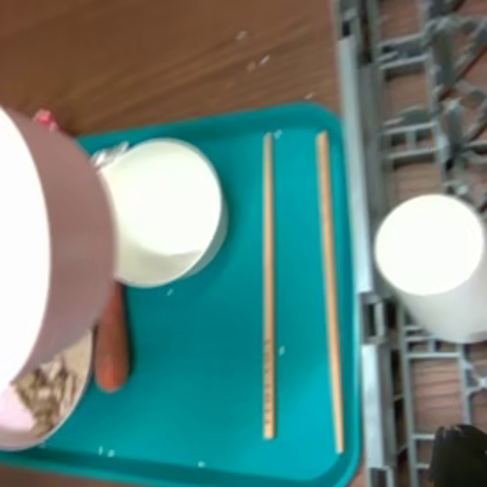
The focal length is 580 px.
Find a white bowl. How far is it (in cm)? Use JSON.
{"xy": [160, 176], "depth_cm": 46.7}
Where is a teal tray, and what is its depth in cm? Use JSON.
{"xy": [169, 432], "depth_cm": 47.3}
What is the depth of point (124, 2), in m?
0.585
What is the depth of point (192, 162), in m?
0.453
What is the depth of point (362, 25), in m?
0.395
